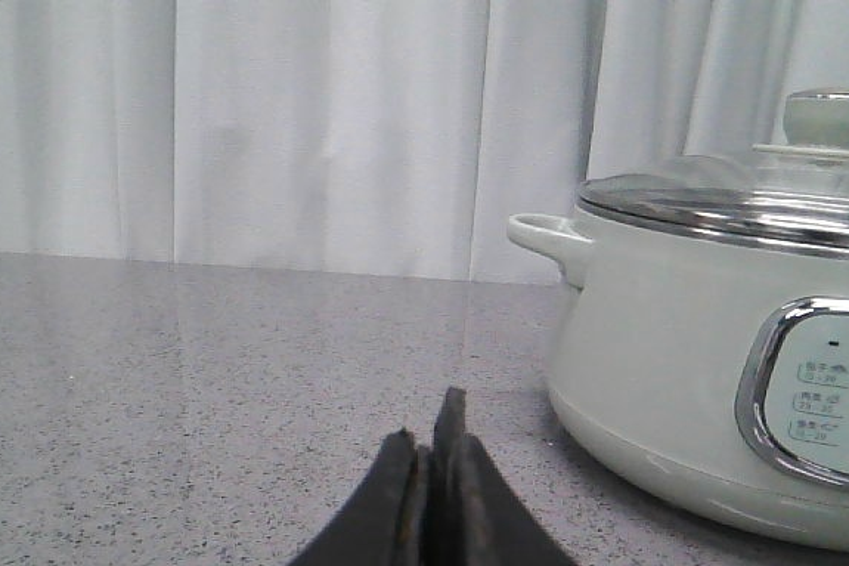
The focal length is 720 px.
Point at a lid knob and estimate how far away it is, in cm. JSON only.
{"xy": [846, 118], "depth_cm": 34.9}
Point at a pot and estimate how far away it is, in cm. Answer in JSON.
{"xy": [728, 368], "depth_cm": 29.4}
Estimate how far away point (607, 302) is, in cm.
33.9
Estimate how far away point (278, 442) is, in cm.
39.0
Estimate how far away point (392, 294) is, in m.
0.73
